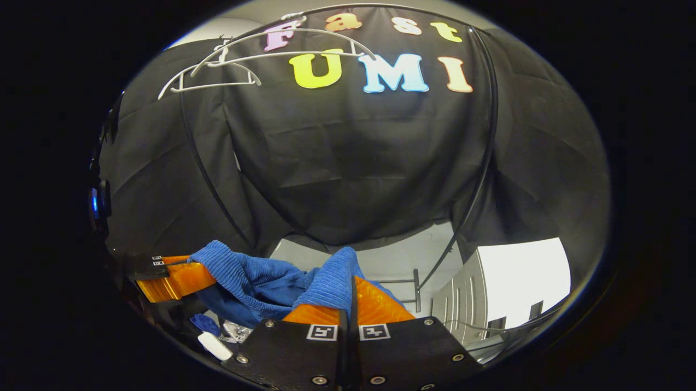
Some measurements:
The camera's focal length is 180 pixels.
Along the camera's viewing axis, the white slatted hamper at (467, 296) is 0.37 metres out.
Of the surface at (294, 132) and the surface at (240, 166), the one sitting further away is the surface at (240, 166).
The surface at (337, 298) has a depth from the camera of 0.10 metres.
